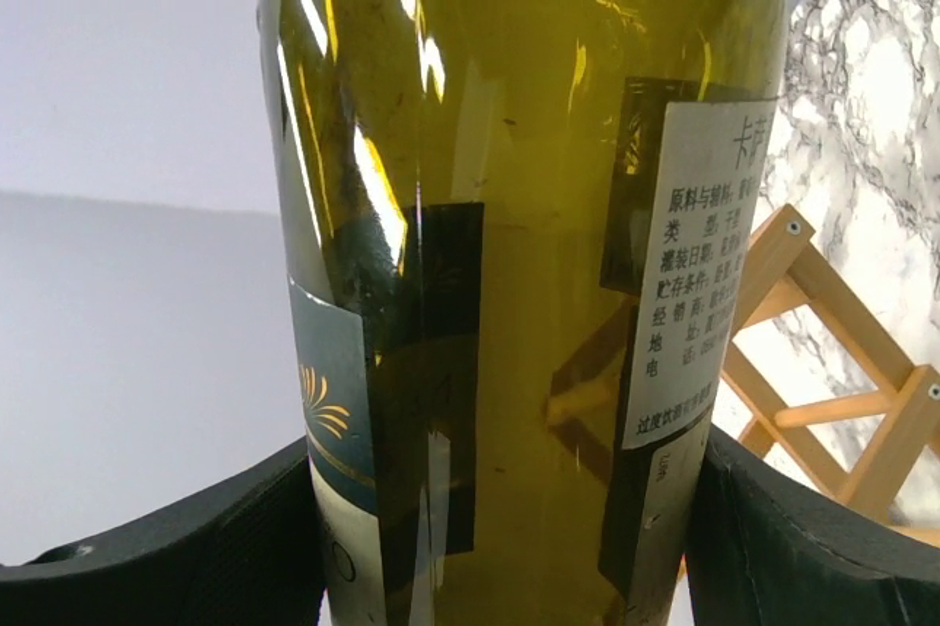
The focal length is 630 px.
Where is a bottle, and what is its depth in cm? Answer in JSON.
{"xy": [518, 139], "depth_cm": 6.8}
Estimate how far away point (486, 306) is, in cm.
7.6
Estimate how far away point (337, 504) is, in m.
0.10
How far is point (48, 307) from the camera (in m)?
0.60
